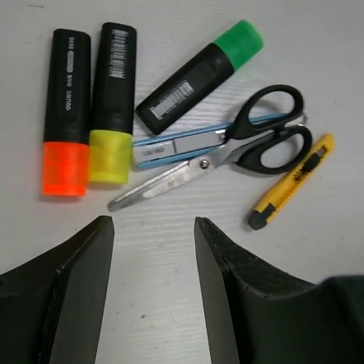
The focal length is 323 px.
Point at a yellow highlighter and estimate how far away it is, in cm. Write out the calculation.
Position in the image: (112, 105)
Edge pixels: (108, 185), (116, 23)
Size in the image = √((116 − 108)² + (185 − 23)²) = 162 px
True size ≈ 10.6 cm
Depth = focal length × true size / size in the image = 323 × 10.6 / 162 = 21.1 cm
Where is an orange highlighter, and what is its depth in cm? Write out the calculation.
Position in the image: (67, 114)
Edge pixels: (63, 196), (69, 30)
Size in the image = √((69 − 63)² + (196 − 30)²) = 166 px
True size ≈ 10.4 cm
Depth = focal length × true size / size in the image = 323 × 10.4 / 166 = 20.2 cm
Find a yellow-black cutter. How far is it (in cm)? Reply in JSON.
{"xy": [292, 181], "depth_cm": 24.4}
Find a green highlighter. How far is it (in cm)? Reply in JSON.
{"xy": [200, 77], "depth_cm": 21.8}
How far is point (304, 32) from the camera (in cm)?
25.7
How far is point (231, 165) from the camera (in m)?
0.237
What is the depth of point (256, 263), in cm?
8.9
